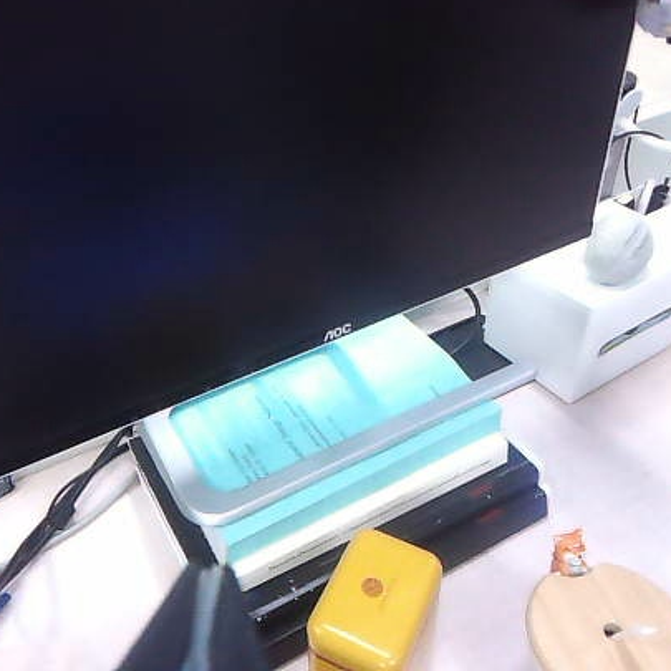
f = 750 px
The gripper's remaining advance to be level with the monitor at [163, 136] is 33.5 cm.
Relative to the jaws, the side-to-side position of the monitor at [163, 136] is 6.0 cm to the left.
